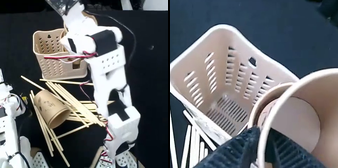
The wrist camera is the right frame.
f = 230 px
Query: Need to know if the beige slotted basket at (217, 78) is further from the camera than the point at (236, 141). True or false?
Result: true
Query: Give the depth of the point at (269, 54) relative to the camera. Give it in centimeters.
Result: about 35.3 cm
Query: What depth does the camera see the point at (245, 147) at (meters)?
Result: about 0.109 m
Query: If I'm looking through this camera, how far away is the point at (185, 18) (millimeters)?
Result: about 352 mm
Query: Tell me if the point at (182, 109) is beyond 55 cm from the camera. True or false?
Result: false
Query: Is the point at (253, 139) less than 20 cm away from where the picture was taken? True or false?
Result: true
